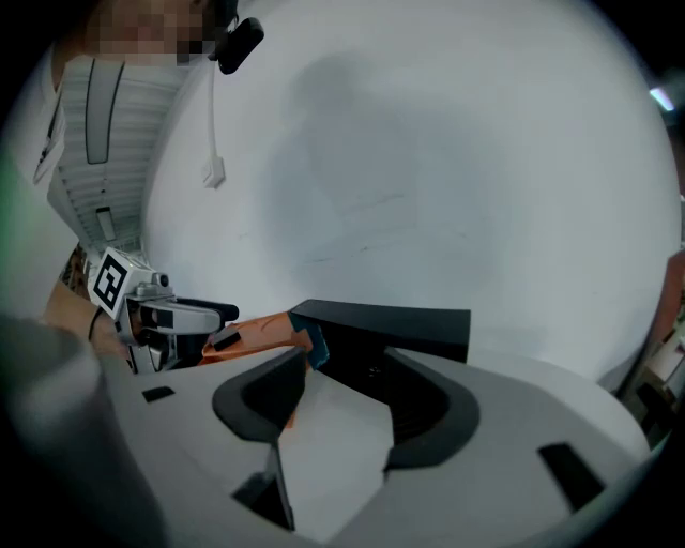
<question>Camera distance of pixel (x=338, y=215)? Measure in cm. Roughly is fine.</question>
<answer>33 cm</answer>
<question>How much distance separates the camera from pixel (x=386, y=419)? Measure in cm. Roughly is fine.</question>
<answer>16 cm</answer>
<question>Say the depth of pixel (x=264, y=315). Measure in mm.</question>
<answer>535 mm</answer>
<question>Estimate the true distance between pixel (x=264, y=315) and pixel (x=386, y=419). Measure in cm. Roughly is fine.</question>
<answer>51 cm</answer>
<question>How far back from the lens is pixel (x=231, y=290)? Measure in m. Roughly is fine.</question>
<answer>0.58 m</answer>
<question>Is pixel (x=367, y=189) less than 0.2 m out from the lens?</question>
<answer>No</answer>
